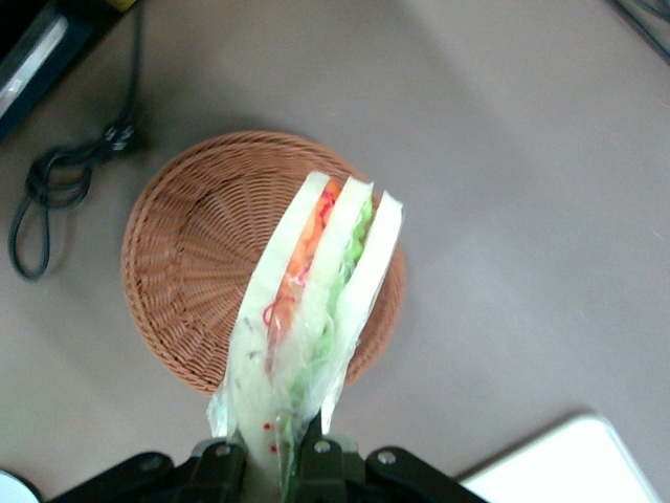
**Give me the range from the camera to the spot at x=200, y=61. (in inches) Round it.**
17 inches

**Taking depth into account, what's the distance between the spot at x=639, y=152 and the spot at x=135, y=115 (inches)? Round it.**
22 inches

**distance from the spot at x=452, y=175 to the spot at x=201, y=293 (inches)? Round it.**
12 inches

**Checking: how far is the spot at x=200, y=61 from the spot at x=275, y=48 (inches)? Round it.**
3 inches

**i need the depth for the spot at x=201, y=293
(in inches) Round it.**
18 inches

**How far into the scene is the spot at x=275, y=48, counting from the camera (inches)? Round it.**
17 inches

**Does the spot at x=135, y=115 lie beyond 32 inches of the camera? Return a boolean.**
false

**How much distance separates the camera from the spot at x=452, y=175 (inches)? Round it.**
18 inches

